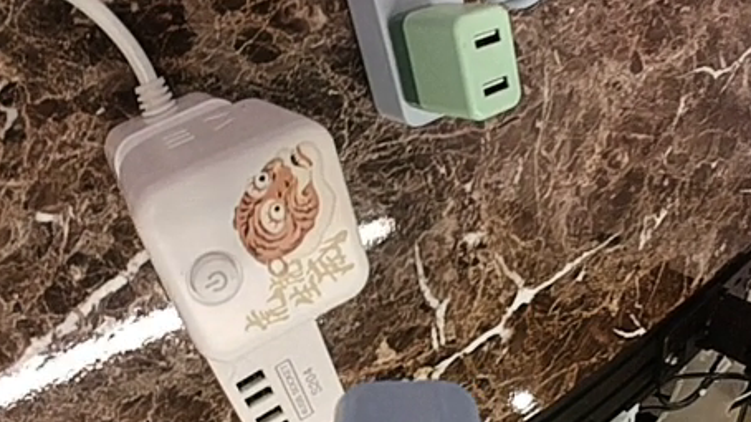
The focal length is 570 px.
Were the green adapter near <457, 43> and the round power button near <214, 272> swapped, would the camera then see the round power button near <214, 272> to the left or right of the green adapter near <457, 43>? right
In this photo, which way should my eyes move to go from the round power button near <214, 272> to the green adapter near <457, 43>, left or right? right
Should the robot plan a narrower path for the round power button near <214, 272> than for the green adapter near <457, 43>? yes
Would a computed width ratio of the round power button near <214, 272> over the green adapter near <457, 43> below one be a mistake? no
